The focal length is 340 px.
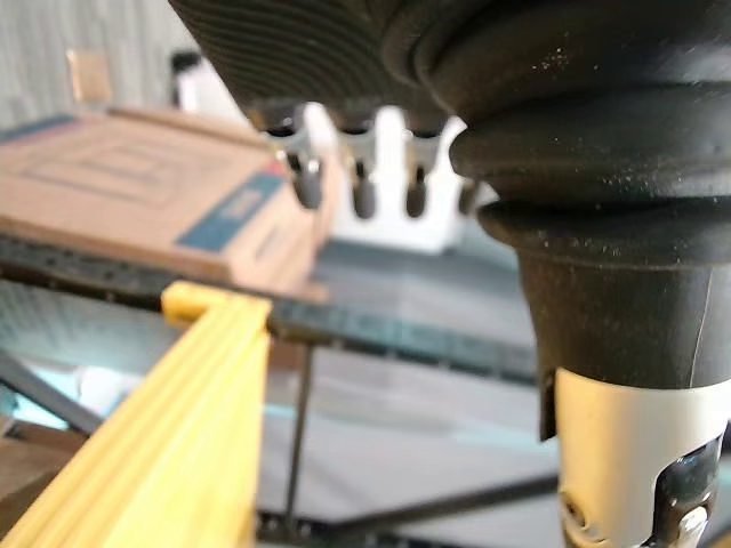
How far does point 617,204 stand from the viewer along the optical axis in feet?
0.178

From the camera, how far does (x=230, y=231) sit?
1.808 ft

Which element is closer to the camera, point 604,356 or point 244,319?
point 604,356

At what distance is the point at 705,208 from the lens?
52 mm

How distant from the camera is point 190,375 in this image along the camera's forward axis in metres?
0.251

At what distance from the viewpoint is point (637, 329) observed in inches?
2.45

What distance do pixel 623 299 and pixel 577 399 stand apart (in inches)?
1.17

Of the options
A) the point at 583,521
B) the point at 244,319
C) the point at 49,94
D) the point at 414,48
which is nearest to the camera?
the point at 414,48

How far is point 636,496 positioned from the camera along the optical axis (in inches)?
3.27

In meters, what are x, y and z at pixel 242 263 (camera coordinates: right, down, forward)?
(-0.210, -0.035, 0.533)

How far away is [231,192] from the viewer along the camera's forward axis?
2.114 feet

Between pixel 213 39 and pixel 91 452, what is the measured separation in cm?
22.7

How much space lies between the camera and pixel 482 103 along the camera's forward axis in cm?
6.0

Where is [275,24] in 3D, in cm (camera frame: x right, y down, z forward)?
(-2.1, -5.2, 6.8)

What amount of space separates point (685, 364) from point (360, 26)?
0.288 ft

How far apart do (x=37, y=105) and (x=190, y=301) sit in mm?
789

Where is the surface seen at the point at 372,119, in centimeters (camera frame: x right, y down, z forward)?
(-0.1, -5.0, 10.3)

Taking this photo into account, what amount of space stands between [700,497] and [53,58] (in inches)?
45.61

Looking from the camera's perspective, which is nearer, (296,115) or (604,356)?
(604,356)

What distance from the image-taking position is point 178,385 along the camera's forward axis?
9.51 inches

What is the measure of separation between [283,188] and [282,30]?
672 millimetres

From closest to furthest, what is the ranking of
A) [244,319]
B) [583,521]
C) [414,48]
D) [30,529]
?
1. [414,48]
2. [583,521]
3. [30,529]
4. [244,319]

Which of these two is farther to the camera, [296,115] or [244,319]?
[244,319]
